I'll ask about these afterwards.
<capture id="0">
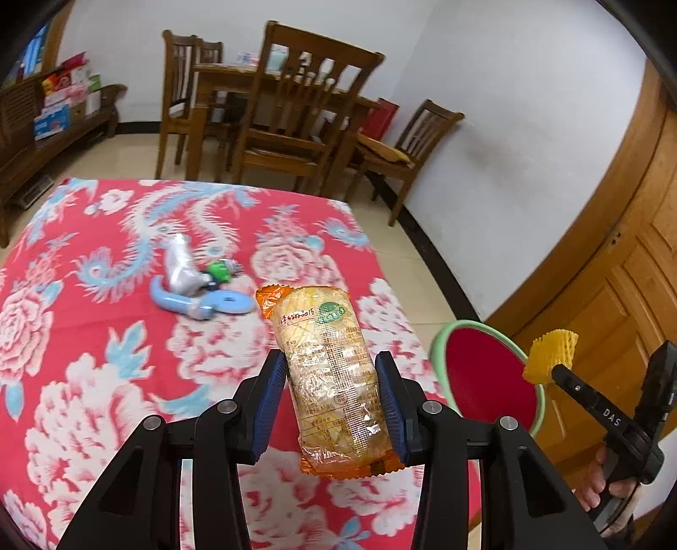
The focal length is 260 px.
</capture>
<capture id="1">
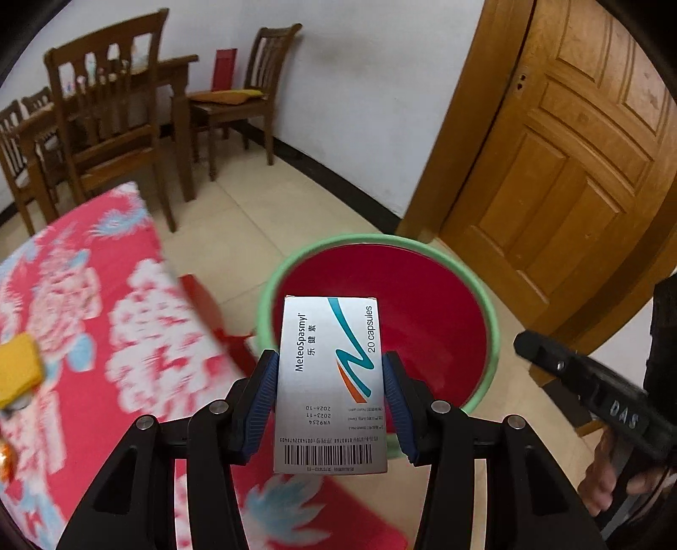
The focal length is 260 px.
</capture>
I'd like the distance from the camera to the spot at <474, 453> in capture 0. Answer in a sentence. From where the picture was taken, the spot at <474, 453> in capture 0 is about 2.4 inches away.
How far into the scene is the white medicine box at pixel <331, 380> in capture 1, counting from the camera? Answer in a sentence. Relative to the camera, the white medicine box at pixel <331, 380> in capture 1 sits at a depth of 4.3 inches.
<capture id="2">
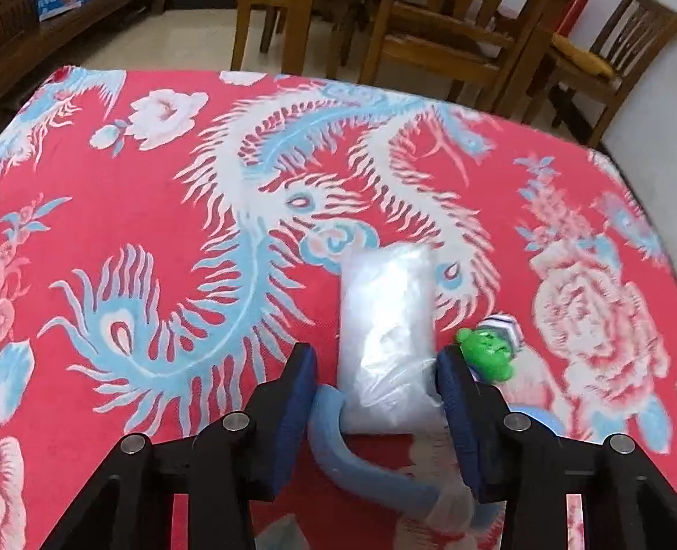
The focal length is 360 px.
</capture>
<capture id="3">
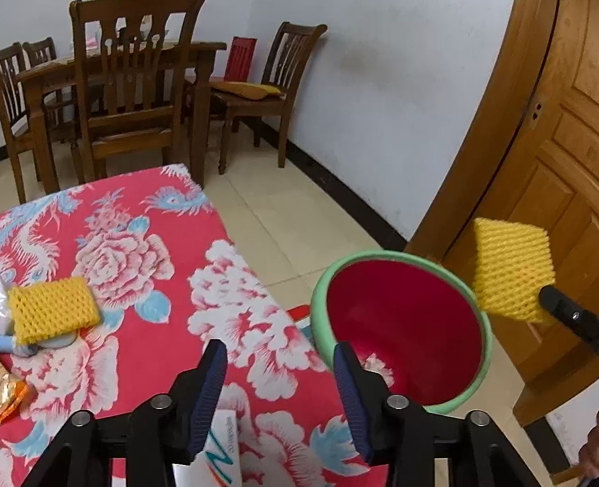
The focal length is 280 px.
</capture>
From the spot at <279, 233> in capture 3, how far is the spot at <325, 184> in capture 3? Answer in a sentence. The actual distance between the spot at <279, 233> in capture 3 and the spot at <325, 184> in capture 3 is close to 20.3 inches.
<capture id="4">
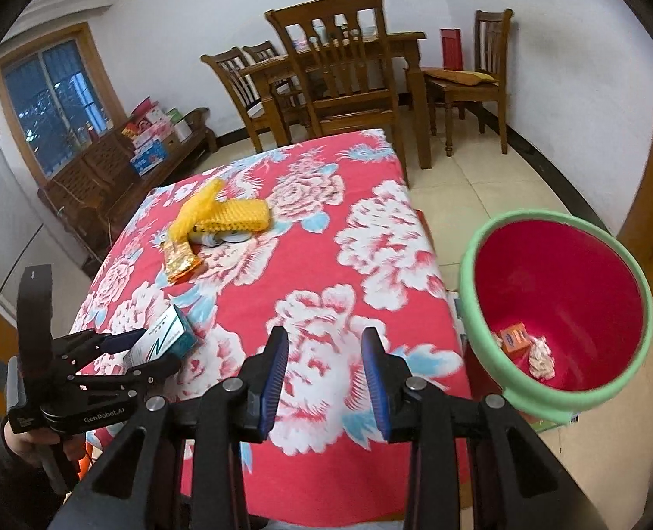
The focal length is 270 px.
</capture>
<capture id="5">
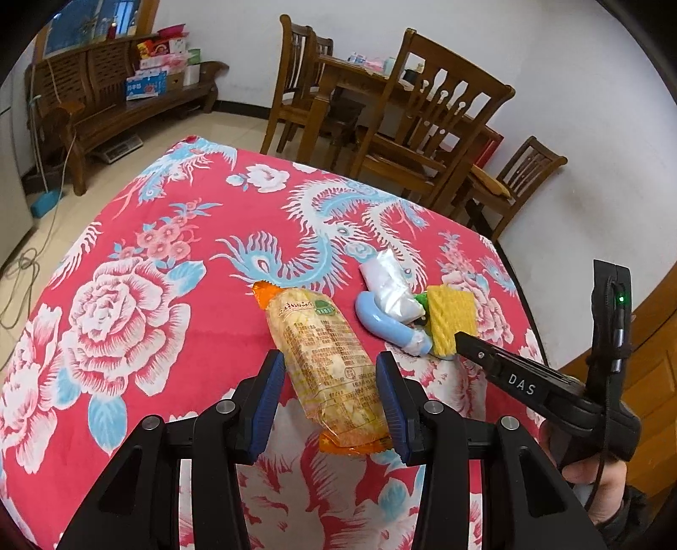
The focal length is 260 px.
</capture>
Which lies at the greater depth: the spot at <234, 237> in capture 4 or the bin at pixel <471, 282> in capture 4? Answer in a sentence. Out of the spot at <234, 237> in capture 4 and the bin at pixel <471, 282> in capture 4, the one further from the camera is the spot at <234, 237> in capture 4.
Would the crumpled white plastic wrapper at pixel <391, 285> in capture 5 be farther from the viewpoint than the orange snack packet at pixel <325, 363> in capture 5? yes
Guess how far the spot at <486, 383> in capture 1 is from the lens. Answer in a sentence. Seen from the camera, the spot at <486, 383> in capture 1 lies at a depth of 8.1 inches.
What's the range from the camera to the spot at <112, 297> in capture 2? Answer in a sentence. The distance from the camera to the spot at <112, 297> in capture 2 comes out to 5.3 inches.
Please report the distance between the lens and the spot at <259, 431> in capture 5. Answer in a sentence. The distance between the lens and the spot at <259, 431> in capture 5 is 2.8 inches.
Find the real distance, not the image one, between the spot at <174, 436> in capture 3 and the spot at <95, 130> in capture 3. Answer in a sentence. The distance separating the spot at <174, 436> in capture 3 and the spot at <95, 130> in capture 3 is roughly 42.0 inches.
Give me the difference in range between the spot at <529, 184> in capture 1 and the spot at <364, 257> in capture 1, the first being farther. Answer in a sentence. The additional distance from the camera to the spot at <529, 184> in capture 1, beyond the spot at <364, 257> in capture 1, is 18.3 inches.
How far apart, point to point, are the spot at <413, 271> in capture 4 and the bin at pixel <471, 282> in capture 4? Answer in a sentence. As the crow flies, the spot at <413, 271> in capture 4 to the bin at pixel <471, 282> in capture 4 is 2.4 inches.
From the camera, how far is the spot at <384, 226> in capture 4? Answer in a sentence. From where the picture was taken, the spot at <384, 226> in capture 4 is about 10.5 inches away.
